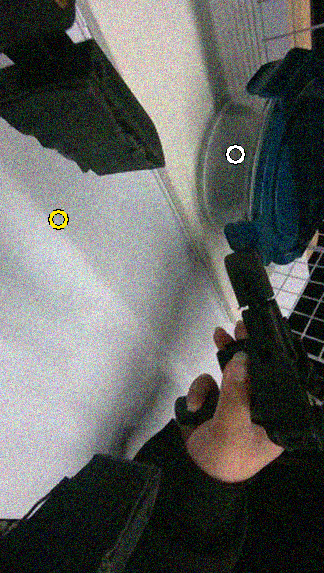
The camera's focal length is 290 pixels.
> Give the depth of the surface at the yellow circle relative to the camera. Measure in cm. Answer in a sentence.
The camera sees the surface at the yellow circle at a depth of 18.4cm.
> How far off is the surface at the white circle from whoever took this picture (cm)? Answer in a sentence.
Seen from the camera, the surface at the white circle lies at a depth of 21.0cm.
